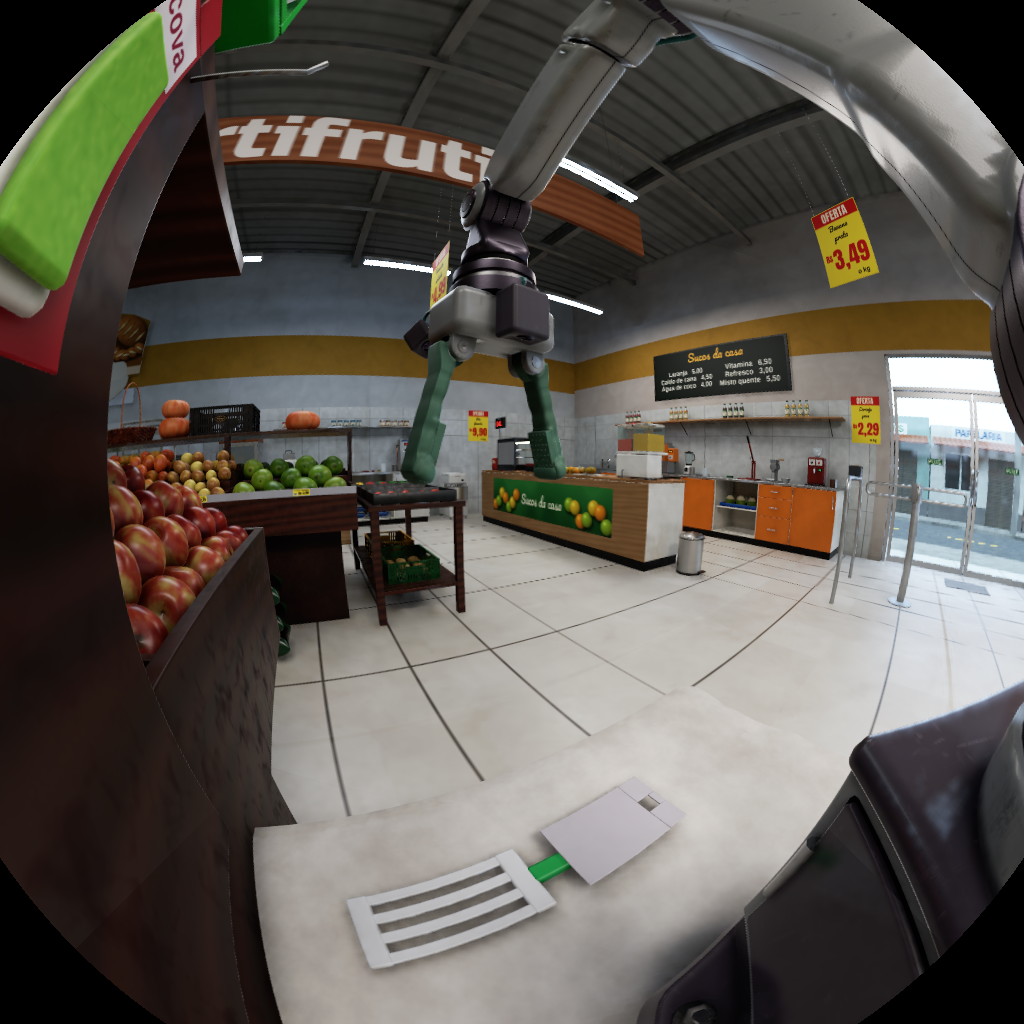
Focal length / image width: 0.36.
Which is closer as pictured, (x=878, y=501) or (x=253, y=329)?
(x=878, y=501)

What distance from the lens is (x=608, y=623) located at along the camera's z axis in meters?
2.251

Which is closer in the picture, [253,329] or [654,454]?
[654,454]

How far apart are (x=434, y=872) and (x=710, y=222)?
6.965 m

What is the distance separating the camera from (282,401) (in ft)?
17.149

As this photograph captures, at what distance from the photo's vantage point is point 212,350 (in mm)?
4413

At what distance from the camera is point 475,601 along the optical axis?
2656 mm

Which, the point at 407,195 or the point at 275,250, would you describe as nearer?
the point at 407,195

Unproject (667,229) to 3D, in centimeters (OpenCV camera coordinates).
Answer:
(255.3, -463.8, 450.6)

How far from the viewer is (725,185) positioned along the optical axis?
306.2cm

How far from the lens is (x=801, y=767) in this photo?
0.816 ft

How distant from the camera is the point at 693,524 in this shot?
5051 mm

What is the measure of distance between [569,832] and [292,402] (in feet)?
21.829

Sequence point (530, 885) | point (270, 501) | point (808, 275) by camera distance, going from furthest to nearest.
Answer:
point (808, 275)
point (270, 501)
point (530, 885)

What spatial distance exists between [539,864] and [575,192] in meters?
2.777

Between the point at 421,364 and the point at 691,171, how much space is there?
5506mm

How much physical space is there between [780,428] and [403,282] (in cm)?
684.5

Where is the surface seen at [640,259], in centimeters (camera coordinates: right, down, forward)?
(244.0, -479.5, 565.5)

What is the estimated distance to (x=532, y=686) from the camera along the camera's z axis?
5.189 feet

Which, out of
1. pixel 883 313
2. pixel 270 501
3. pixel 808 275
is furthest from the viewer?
pixel 808 275

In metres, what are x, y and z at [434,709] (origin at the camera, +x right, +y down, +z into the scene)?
(-0.324, 0.827, 1.387)

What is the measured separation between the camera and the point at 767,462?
4449mm

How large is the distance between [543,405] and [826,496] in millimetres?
4705
